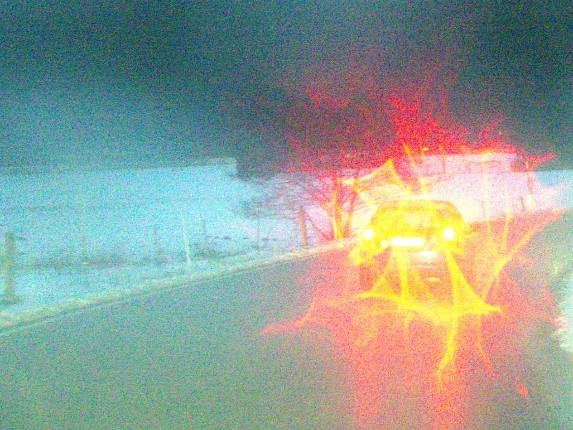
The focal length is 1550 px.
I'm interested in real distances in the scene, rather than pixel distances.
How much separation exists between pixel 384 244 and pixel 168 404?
41.4 ft

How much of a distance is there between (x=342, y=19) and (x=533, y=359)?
52831 millimetres

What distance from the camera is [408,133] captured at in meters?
65.9

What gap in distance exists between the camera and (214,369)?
14066 millimetres

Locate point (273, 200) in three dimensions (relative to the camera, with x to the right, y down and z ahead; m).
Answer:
(-0.56, -0.65, 68.36)

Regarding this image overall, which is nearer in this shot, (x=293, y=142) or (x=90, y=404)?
(x=90, y=404)

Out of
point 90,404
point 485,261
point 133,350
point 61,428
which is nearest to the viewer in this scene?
point 61,428

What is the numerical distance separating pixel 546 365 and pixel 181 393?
392 cm

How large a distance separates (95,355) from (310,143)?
168ft

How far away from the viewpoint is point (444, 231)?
78.9 feet

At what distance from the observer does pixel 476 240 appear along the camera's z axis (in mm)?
23968

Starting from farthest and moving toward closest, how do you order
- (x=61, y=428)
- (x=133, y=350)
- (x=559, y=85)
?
(x=559, y=85), (x=133, y=350), (x=61, y=428)

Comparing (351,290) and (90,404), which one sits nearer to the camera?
(90,404)

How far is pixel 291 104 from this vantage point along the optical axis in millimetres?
66917

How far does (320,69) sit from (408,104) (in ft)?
13.7

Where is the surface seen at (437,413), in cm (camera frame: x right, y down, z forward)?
(113, 148, 1162)

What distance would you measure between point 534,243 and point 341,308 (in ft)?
20.6

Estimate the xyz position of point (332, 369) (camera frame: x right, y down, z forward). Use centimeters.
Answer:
(43, 144, 1454)

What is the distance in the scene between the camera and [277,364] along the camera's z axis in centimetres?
1469

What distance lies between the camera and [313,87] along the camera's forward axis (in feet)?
219

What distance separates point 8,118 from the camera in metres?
19.0

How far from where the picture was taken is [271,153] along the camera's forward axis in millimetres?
68206
